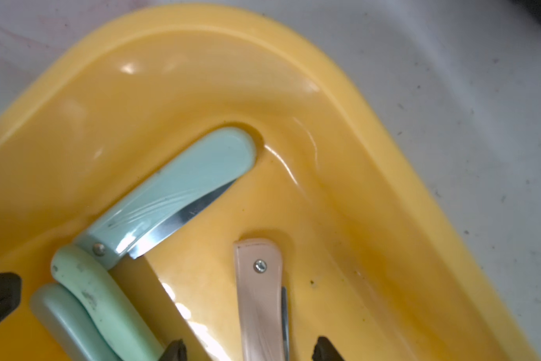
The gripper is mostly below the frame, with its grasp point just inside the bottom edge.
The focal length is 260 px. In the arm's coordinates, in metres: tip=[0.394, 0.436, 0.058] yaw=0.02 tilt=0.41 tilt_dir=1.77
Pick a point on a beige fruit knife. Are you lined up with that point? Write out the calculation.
Beige fruit knife: pixel (258, 261)
Where the gripper would land: (251, 323)
Error right in the image ~ 0.003 m
Error up in the image ~ 0.026 m
Image right, in the arm's axes = (cos(yaw), sin(yaw)) = (cos(0.02), sin(0.02)) = (1.000, 0.020)
Image up, in the arm's axes = (-sin(yaw), cos(yaw)) = (-0.020, 1.000)
Move = error right * image right + error up * image up = 0.003 * (1.000, 0.020) + 0.026 * (-0.020, 1.000) = (0.002, 0.026) m
Goal = tip + move = (0.394, 0.436) + (0.002, 0.026) = (0.396, 0.462) m
Length of the move = sqrt(0.002**2 + 0.026**2) = 0.026 m
Lined up (within 0.02 m)? 0.026 >= 0.02, so no
